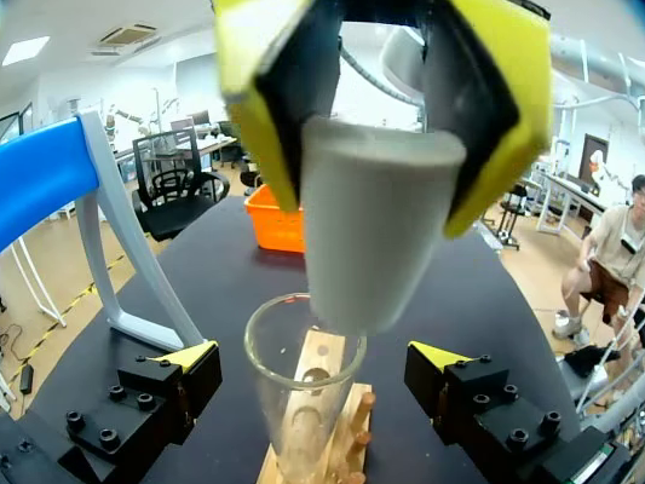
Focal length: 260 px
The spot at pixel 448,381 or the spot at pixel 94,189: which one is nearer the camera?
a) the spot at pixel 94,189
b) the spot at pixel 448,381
b) the spot at pixel 448,381
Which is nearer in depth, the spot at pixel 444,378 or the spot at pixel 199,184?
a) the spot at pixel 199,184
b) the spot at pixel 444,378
b) the spot at pixel 444,378
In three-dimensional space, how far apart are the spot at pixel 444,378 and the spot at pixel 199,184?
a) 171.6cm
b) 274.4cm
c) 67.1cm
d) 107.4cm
a) 171.6cm
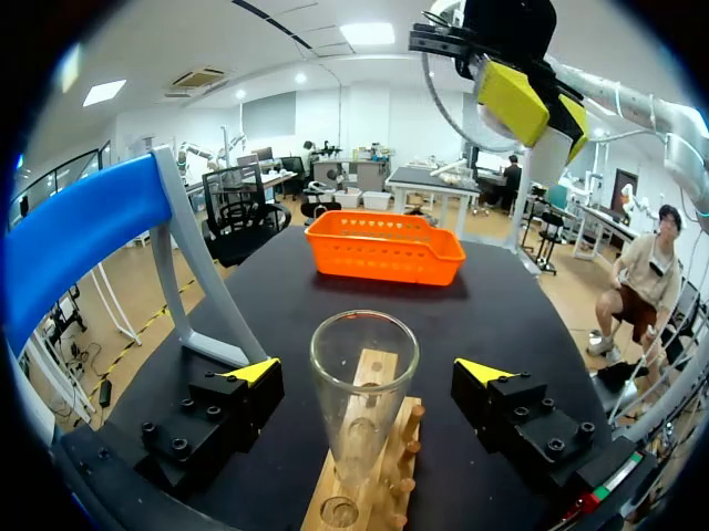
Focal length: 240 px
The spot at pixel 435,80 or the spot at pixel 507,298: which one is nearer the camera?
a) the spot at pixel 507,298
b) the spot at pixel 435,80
a) the spot at pixel 507,298
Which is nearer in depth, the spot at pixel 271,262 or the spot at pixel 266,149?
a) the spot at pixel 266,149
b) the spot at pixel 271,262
b) the spot at pixel 271,262
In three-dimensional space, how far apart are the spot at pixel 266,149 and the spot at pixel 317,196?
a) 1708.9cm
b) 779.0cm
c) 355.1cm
c) 355.1cm
